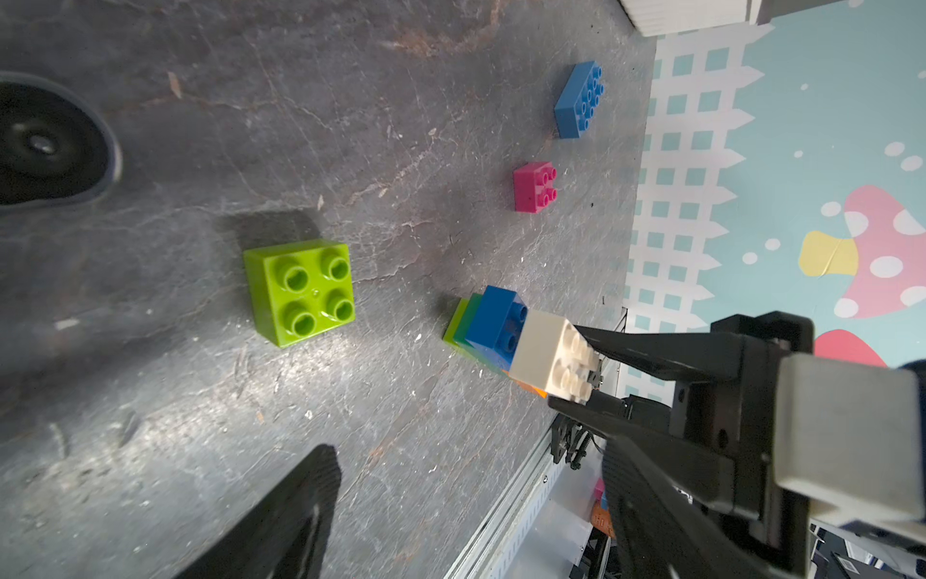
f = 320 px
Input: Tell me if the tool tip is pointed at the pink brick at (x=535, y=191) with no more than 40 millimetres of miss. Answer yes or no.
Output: no
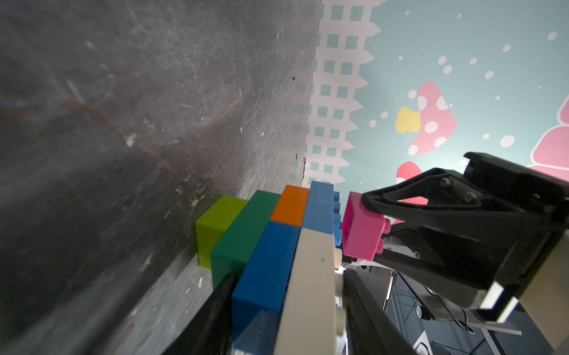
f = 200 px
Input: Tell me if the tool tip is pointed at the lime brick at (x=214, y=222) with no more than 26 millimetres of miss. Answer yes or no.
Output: no
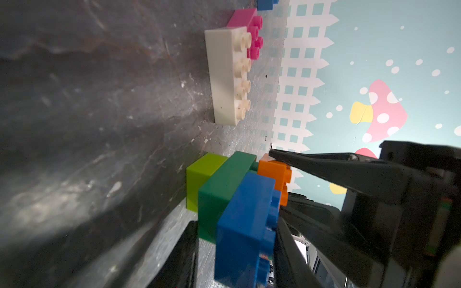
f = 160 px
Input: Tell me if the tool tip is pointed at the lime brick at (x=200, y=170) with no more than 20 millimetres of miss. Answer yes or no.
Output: no
